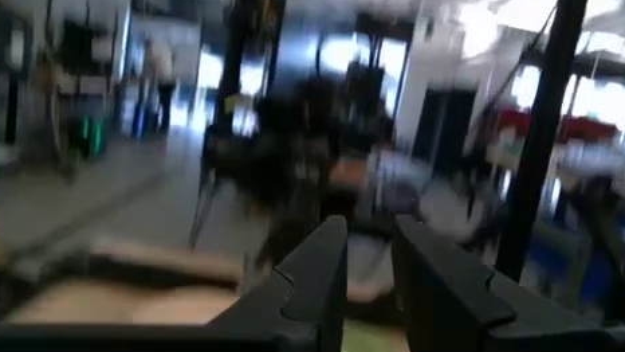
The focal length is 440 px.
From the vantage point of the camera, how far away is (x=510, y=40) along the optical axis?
354.7 centimetres

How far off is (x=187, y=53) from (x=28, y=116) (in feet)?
4.812

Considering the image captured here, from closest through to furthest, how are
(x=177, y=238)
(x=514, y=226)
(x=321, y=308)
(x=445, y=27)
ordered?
1. (x=321, y=308)
2. (x=514, y=226)
3. (x=177, y=238)
4. (x=445, y=27)

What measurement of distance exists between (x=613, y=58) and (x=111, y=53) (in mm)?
4445

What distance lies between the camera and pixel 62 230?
284.4 cm

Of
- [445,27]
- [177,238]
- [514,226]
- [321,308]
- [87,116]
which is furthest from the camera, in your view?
[87,116]

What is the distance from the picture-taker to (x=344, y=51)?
3751mm

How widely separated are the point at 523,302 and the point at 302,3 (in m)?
3.926

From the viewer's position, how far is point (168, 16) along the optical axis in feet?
13.623

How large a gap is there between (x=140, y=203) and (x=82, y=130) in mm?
1151

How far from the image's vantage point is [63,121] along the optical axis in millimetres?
3991

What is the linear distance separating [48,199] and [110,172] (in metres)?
0.875

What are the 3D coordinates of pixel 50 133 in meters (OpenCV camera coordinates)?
(-2.332, -0.378, 3.929)

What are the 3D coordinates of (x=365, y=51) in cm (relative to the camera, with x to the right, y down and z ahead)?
(46.4, -107.8, 373.7)

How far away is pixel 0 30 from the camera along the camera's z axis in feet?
11.850

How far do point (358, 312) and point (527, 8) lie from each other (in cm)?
356.6

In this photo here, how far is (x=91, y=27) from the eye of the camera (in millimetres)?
4028

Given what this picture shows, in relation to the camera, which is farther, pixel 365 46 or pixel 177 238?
pixel 365 46

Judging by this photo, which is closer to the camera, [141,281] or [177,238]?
[141,281]

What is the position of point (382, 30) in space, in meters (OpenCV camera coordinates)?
(0.609, -1.252, 3.686)

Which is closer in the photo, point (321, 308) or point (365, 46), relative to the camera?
point (321, 308)

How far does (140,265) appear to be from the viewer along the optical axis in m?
0.742

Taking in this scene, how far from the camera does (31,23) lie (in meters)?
3.737
